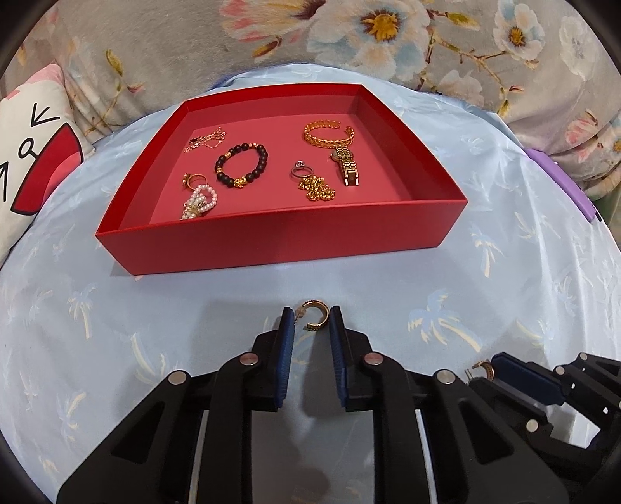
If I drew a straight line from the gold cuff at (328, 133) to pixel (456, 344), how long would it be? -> About 249mm.
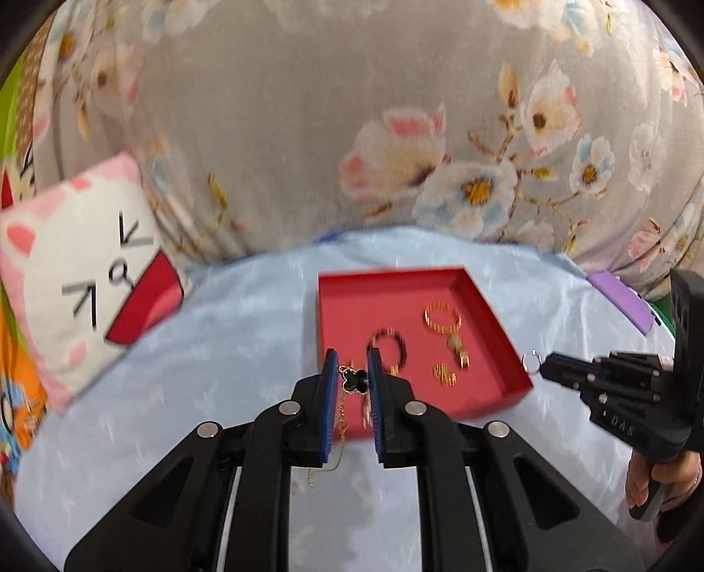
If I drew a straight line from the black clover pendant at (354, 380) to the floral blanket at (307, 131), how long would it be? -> About 378mm.
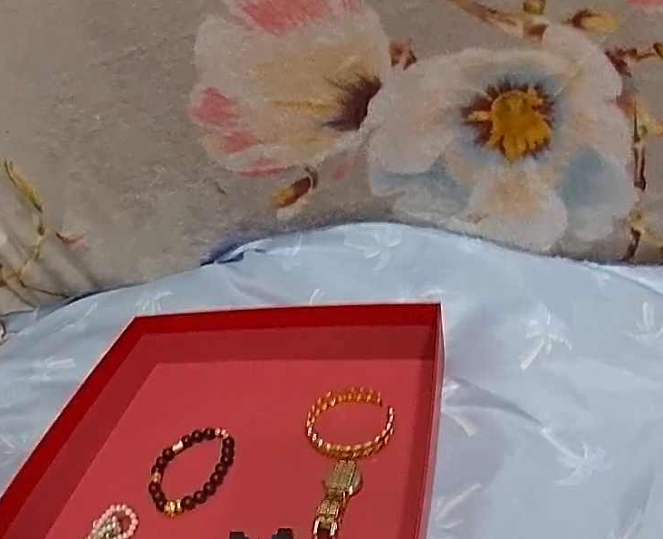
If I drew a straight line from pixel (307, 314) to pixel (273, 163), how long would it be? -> About 152mm.
